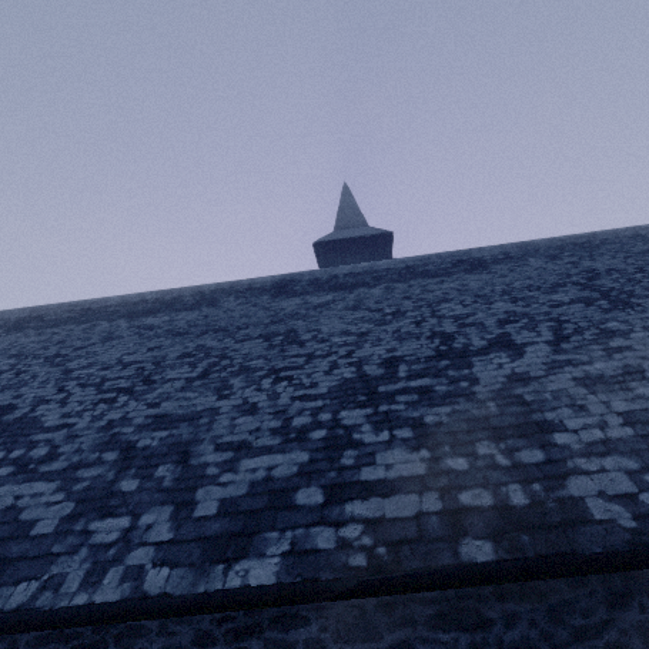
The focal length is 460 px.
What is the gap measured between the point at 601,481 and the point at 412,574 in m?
2.36

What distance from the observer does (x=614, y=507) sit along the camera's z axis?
181 inches

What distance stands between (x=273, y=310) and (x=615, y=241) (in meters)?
8.97

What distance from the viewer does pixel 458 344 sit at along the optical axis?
8039mm

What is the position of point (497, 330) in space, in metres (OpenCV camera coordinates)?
(3.20, 0.11, 8.27)

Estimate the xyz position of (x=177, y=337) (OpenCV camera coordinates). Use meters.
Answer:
(-3.30, 0.29, 10.55)

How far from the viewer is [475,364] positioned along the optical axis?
24.1 ft

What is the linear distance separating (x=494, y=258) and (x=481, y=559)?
8.91 metres

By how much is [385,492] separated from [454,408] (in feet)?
5.77

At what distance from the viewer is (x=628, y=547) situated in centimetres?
419

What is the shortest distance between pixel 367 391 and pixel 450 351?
175cm

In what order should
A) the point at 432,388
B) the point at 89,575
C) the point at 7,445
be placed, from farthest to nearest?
the point at 7,445
the point at 432,388
the point at 89,575

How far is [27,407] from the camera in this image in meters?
8.54

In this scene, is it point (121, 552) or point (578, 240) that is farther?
point (578, 240)

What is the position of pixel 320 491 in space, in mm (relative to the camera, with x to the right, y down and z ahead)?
(-37, 1983, 5477)

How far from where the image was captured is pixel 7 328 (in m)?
12.7

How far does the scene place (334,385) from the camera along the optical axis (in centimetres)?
753

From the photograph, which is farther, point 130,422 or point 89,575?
point 130,422

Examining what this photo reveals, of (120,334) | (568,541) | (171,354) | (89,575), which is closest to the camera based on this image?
(568,541)

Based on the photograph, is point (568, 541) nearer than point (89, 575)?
Yes

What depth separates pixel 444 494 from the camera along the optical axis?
5.13 m

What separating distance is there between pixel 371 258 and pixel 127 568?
20.8 m

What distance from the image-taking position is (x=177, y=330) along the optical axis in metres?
10.9
